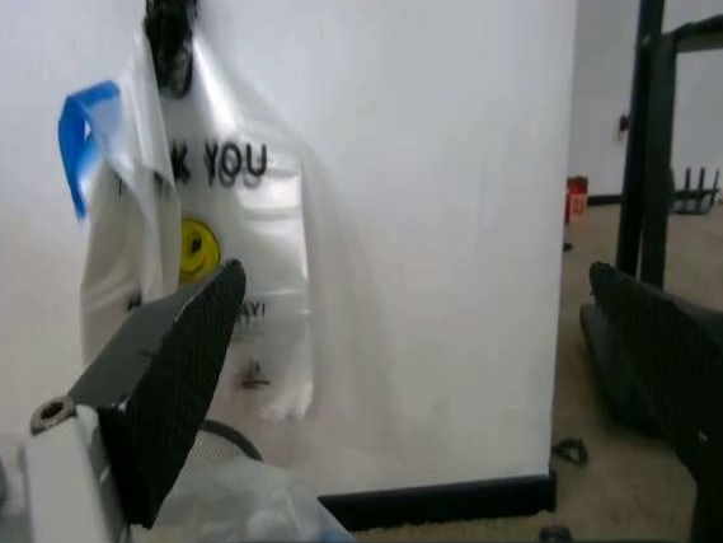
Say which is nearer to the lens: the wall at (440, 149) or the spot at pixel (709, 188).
The wall at (440, 149), by the look of it.
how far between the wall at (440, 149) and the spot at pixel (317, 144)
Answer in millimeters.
164 mm or so.
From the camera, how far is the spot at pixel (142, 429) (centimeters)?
Around 7.5 cm.
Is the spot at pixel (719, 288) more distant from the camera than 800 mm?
Yes.
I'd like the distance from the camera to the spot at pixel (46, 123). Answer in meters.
About 0.529 m.
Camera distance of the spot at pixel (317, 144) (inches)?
21.4 in from the camera.
